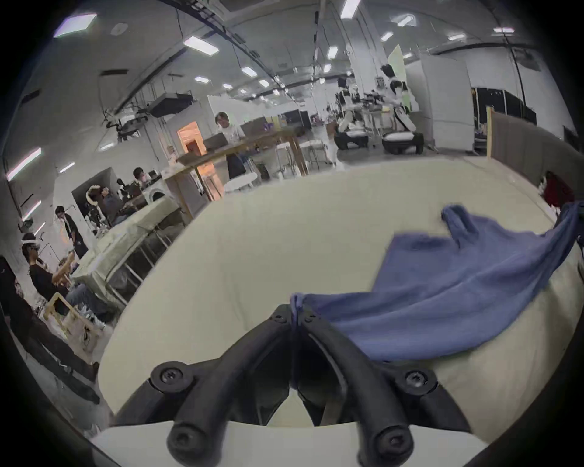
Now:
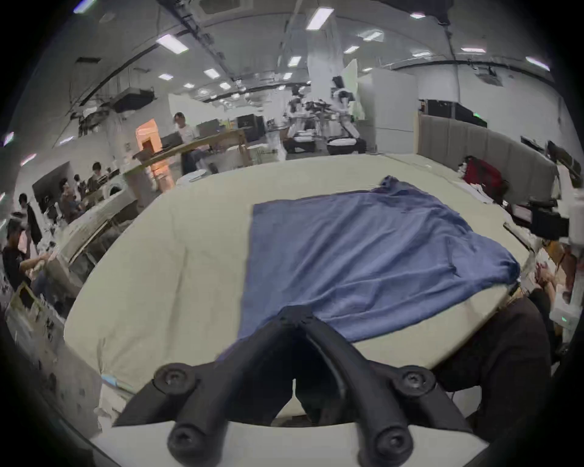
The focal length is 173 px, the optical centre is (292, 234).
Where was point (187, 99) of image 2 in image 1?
[227, 99]
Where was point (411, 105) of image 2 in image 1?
[466, 94]
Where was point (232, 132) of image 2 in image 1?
[278, 132]
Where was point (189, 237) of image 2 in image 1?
[246, 296]
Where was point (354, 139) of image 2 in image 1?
[411, 132]
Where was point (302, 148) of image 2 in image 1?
[355, 143]
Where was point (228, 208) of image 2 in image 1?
[297, 248]
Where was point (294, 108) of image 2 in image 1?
[343, 101]
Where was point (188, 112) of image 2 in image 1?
[230, 112]
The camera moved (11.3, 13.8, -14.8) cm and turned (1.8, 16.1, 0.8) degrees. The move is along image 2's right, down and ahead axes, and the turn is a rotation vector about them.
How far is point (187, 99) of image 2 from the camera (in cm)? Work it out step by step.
Same point in image 1: (227, 99)
Lens distortion: too large to triangulate
Depth ~ 514.4 cm
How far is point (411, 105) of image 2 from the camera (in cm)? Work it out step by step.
Same point in image 1: (466, 94)
Lens distortion: too large to triangulate
Depth ~ 216.4 cm
